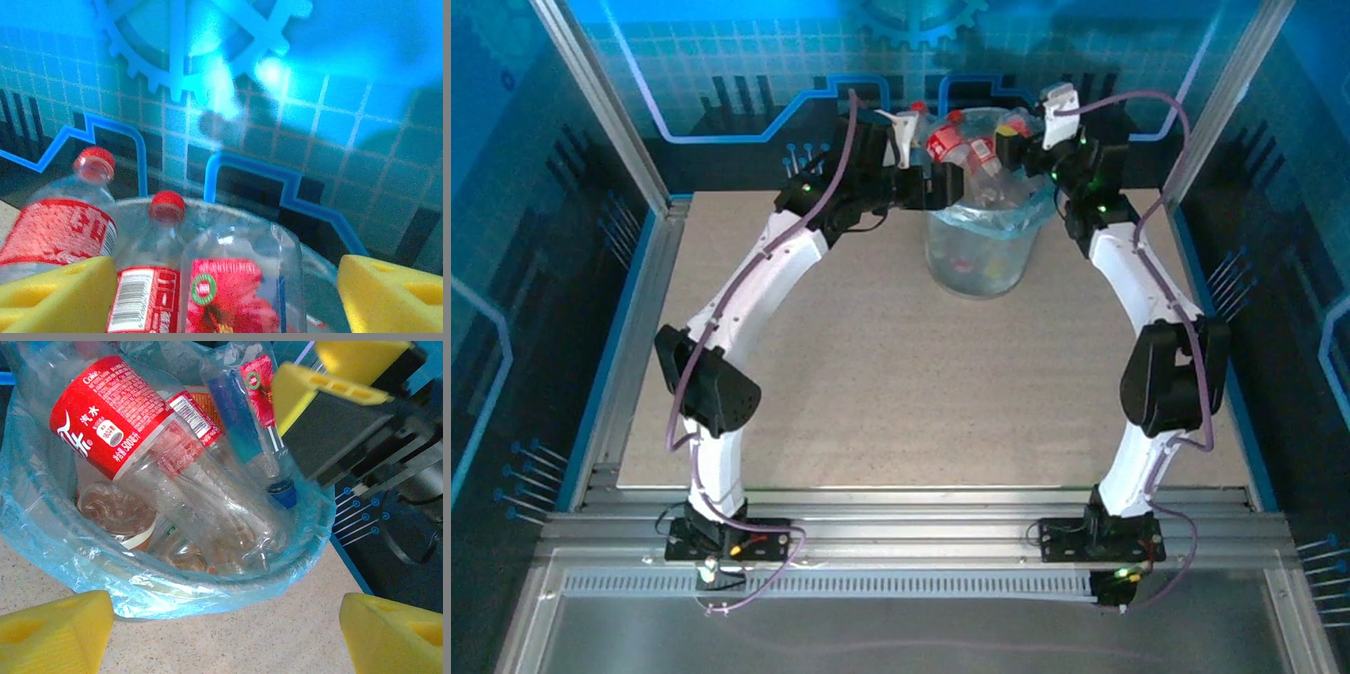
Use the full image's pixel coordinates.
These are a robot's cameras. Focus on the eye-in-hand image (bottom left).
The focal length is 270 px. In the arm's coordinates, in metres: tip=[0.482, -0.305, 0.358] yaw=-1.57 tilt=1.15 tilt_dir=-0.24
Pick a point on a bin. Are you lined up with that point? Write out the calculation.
Bin: pixel (41, 542)
Where the gripper would land if lowered straight down: (100, 668)
Gap right in the image ≈ -0.072 m
Gap up in the image ≈ 0.036 m
Image right, in the arm's axes = (cos(yaw), sin(yaw)) = (cos(-1.57), sin(-1.57)) = (0.001, -1.000)
Image up, in the arm's axes = (-sin(yaw), cos(yaw)) = (1.000, 0.001)
Move = gap right × image right + gap up × image up = -0.072 × (0.001, -1.000) + 0.036 × (1.000, 0.001) = (0.036, 0.072) m
Goal = tip + move = (0.482, -0.305) + (0.036, 0.072) = (0.518, -0.233) m
Distance to move = √(0.036² + 0.072²) = 0.080 m
Lined up (within 0.02 m)? 0.080 ≥ 0.02, so no
